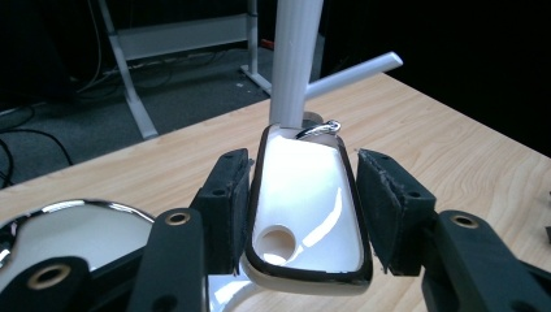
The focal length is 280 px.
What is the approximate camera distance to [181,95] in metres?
1.661

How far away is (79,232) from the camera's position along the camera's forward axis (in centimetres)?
21.0

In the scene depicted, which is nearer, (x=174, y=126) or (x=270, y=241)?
(x=270, y=241)

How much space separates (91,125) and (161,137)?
1.281 meters

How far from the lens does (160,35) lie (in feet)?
4.739

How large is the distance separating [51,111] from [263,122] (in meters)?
1.585

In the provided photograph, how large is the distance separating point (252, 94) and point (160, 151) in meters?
1.382

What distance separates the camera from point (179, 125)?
1456 millimetres

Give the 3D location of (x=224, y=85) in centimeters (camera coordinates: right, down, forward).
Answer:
(-31.5, -44.4, 177.4)

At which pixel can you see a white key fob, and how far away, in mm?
(306, 208), 84 mm

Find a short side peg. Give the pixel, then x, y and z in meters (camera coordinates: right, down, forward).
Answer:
(354, 73), at (0.039, -0.040, 0.136)

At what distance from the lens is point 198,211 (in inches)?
2.72

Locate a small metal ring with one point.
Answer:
(319,129)

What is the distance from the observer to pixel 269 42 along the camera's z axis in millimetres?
2243

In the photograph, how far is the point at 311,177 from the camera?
0.093 meters

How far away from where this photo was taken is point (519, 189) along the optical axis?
0.372 metres

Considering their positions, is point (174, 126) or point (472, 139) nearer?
point (472, 139)

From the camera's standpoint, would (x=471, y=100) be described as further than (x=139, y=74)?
No

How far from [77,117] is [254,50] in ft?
3.448

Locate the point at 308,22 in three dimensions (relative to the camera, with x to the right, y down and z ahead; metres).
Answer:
(0.015, -0.059, 0.124)
